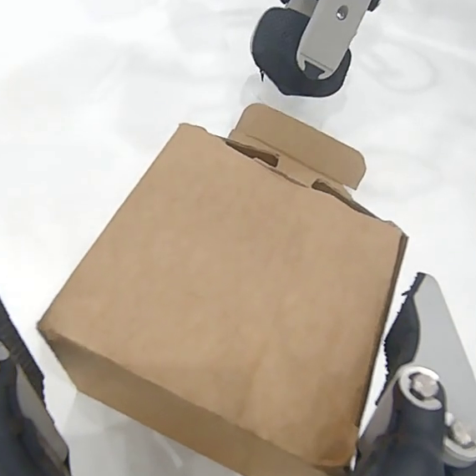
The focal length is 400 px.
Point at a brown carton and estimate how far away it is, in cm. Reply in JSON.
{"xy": [225, 311], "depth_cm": 10.2}
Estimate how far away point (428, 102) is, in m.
0.300
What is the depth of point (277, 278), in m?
0.111
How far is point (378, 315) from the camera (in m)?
0.112
